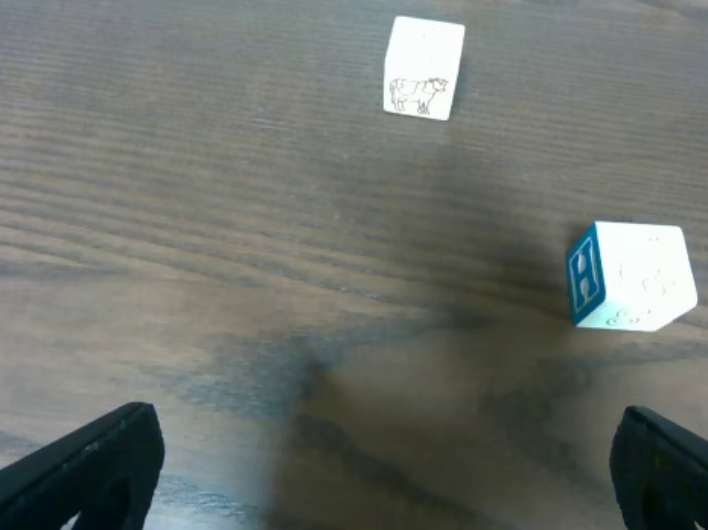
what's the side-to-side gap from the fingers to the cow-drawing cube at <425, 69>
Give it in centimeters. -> right 1.8
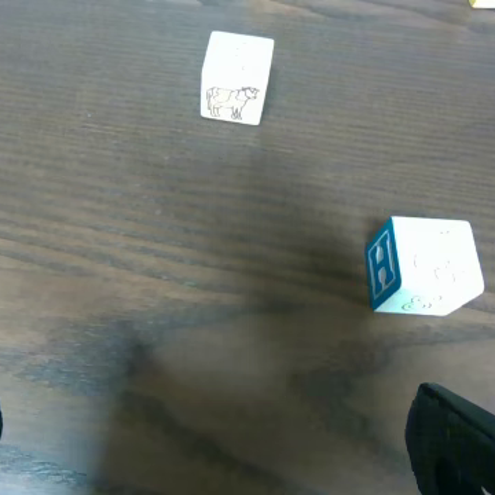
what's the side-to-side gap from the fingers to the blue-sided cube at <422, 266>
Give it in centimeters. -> right 8.3
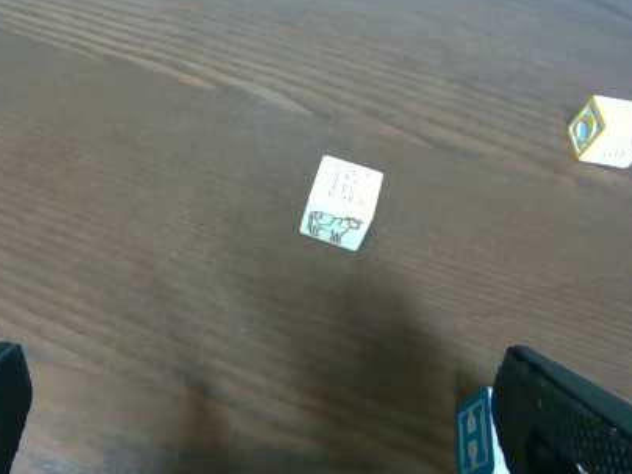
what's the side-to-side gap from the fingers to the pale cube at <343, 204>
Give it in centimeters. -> right 4.0
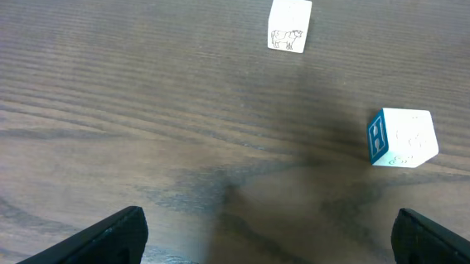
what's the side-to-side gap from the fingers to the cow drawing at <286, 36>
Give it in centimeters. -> right 1.5
